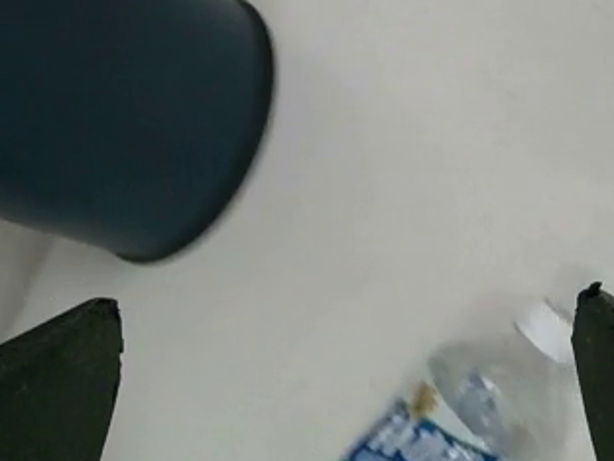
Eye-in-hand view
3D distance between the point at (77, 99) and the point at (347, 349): 8.7 inches
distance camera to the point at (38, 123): 18.6 inches
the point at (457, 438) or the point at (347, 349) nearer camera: the point at (457, 438)
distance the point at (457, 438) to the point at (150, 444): 11.9 inches
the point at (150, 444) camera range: 22.2 inches
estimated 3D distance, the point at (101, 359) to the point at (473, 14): 14.9 inches
